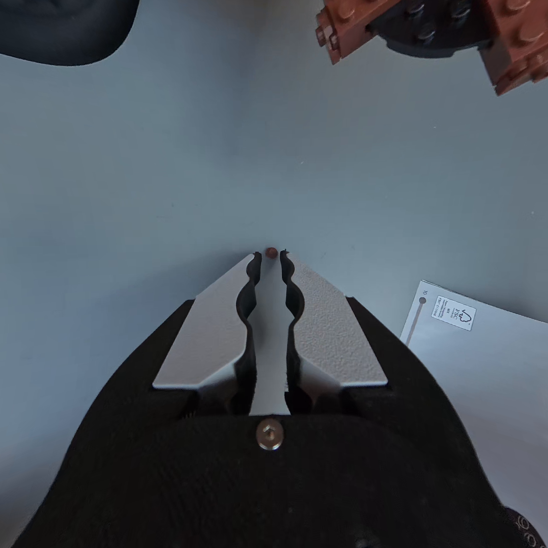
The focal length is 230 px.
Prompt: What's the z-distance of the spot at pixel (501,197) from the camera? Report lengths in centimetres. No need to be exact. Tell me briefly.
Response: Somewhere near 18cm.

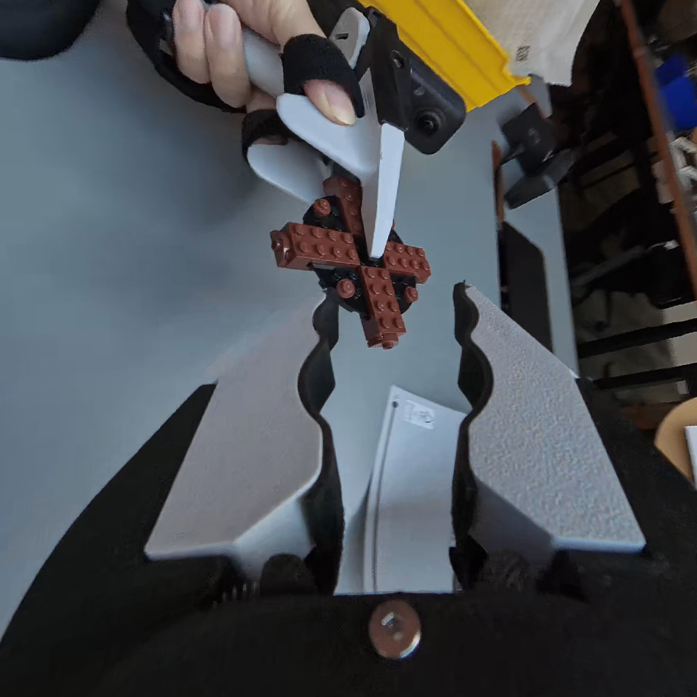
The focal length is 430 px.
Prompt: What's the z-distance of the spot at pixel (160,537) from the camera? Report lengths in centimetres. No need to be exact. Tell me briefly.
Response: Somewhere near 7cm.

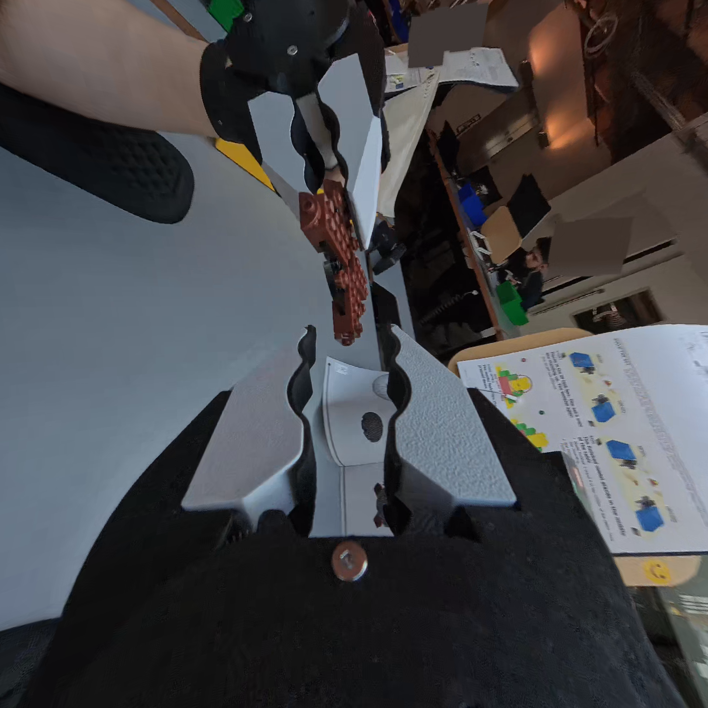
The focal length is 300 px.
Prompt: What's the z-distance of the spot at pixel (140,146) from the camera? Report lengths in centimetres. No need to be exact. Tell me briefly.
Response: Somewhere near 34cm.

